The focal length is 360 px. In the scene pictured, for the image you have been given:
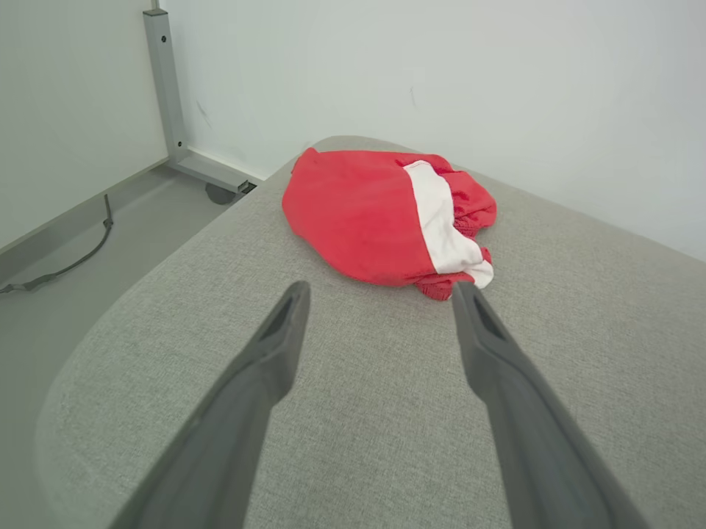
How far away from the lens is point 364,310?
0.279m

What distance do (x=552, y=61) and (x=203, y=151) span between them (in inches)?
29.76

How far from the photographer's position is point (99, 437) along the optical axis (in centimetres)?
21.1

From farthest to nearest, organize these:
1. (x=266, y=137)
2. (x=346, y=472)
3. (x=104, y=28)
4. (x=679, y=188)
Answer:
(x=266, y=137)
(x=104, y=28)
(x=679, y=188)
(x=346, y=472)

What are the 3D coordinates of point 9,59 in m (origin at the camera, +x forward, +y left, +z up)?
(0.496, 0.485, 0.289)

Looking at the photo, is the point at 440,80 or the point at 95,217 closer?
the point at 440,80

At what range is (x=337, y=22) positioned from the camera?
22.74 inches

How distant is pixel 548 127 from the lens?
21.54 inches

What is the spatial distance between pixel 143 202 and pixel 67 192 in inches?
7.64

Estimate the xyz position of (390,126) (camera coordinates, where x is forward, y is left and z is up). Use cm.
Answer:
(65.1, -6.9, 25.5)

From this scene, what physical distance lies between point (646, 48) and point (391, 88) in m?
0.376

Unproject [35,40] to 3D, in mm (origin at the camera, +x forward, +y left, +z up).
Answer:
(512, 463, 326)

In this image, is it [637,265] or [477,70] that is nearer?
[637,265]

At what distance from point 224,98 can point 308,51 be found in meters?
0.232

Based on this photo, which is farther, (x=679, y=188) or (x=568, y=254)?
(x=679, y=188)

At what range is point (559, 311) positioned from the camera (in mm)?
297

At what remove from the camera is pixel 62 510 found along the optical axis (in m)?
0.189

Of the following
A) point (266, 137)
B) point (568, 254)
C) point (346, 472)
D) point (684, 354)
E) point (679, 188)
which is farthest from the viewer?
point (266, 137)

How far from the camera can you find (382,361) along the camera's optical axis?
0.829 ft

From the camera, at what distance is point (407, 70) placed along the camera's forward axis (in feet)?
1.906

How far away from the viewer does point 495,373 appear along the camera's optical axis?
74 millimetres

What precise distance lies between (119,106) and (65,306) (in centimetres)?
37.7
